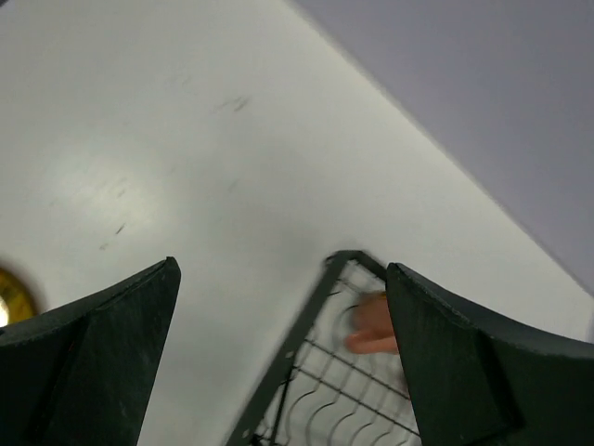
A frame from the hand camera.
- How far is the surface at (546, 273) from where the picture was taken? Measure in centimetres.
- 74 centimetres
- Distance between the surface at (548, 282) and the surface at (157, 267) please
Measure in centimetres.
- 84 centimetres
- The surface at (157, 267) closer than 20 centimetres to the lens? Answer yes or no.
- Yes
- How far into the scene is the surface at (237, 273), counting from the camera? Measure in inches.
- 18 inches
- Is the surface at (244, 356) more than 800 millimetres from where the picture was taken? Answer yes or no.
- No
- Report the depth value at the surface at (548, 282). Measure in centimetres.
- 74 centimetres
